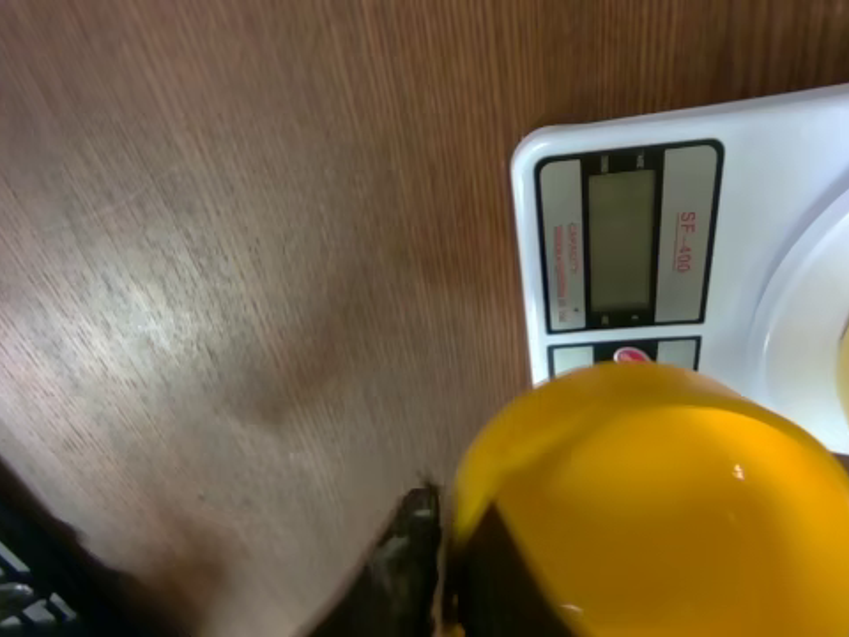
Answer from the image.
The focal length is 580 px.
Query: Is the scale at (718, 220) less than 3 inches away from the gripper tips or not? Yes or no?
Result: No.
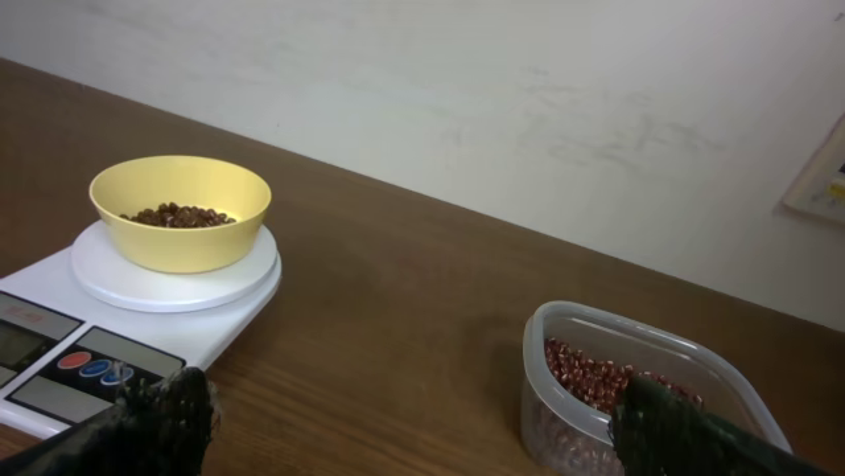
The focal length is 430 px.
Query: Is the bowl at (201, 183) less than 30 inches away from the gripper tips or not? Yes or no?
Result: Yes.
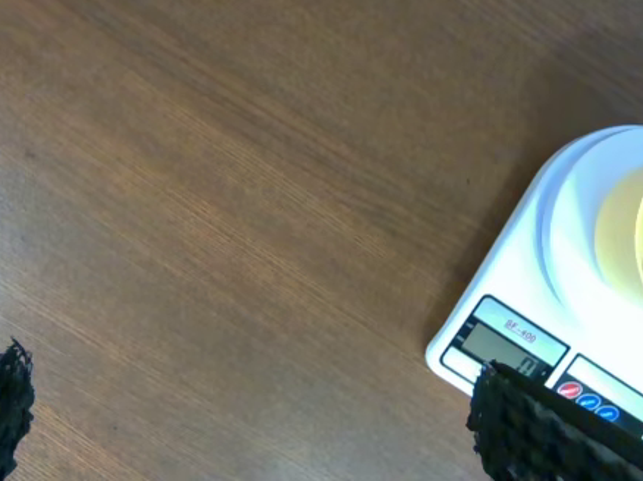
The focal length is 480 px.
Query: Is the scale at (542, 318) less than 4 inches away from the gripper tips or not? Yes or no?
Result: No.
